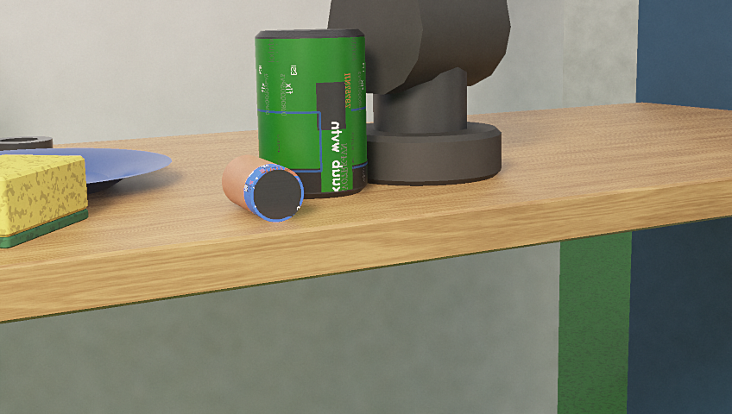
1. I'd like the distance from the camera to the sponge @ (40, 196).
57.8 cm
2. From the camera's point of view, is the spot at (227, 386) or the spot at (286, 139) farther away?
the spot at (227, 386)
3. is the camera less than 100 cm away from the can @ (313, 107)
yep
